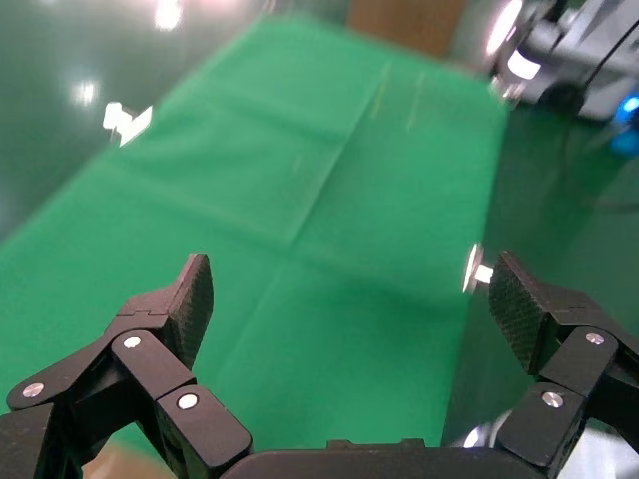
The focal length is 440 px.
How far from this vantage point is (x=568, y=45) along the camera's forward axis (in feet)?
6.63

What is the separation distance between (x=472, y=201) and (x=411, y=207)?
0.390 ft

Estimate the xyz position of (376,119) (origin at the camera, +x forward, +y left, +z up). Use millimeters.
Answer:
(840, -111, 232)

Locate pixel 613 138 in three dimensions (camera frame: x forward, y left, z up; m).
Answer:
(2.231, -1.525, 0.526)

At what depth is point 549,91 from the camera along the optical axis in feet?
7.20

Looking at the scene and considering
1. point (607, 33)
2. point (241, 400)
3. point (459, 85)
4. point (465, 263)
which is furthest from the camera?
point (607, 33)

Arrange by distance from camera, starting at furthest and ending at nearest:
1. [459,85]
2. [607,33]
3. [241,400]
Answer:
[607,33] → [459,85] → [241,400]

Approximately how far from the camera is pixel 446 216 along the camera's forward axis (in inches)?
28.24

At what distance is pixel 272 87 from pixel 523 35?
5.727ft

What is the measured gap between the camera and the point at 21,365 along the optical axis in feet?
1.48

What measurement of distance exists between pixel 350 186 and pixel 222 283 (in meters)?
0.28

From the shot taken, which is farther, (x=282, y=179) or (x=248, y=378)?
(x=282, y=179)

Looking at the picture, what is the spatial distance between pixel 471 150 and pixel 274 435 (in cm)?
64.1

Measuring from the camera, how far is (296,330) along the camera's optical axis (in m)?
0.54

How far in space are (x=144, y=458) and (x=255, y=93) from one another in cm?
62.5

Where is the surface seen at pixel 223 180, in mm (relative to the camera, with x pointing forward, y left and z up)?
(667, 147, 91)

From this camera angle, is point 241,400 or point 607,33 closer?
point 241,400

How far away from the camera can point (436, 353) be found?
56.0 cm

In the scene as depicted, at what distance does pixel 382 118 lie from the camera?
84.7 centimetres

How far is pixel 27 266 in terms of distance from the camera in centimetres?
51.8

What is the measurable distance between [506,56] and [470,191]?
71.46 inches

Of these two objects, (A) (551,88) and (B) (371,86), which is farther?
(A) (551,88)

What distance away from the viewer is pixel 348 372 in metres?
0.52
